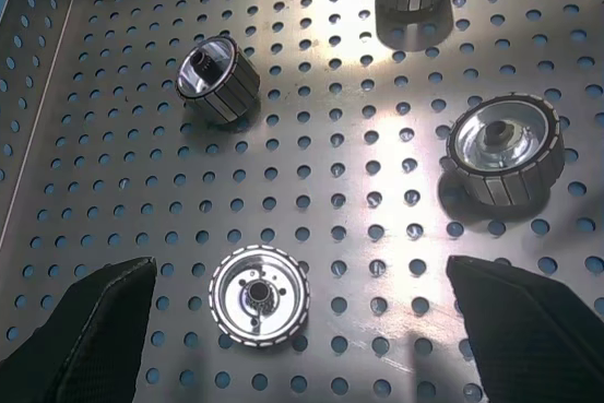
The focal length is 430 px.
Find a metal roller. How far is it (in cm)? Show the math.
Location: (216, 78)
Opposite edges: (190, 52), (247, 109)
Apparent size = sqrt((247 - 190)^2 + (109 - 52)^2) = 81 px
Real size ≈ 3.5 cm
Depth = focal length * real size / apparent size = 430 * 3.5 / 81 = 18.6 cm
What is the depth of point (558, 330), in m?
0.066
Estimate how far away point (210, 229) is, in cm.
18.8
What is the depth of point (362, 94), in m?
0.195
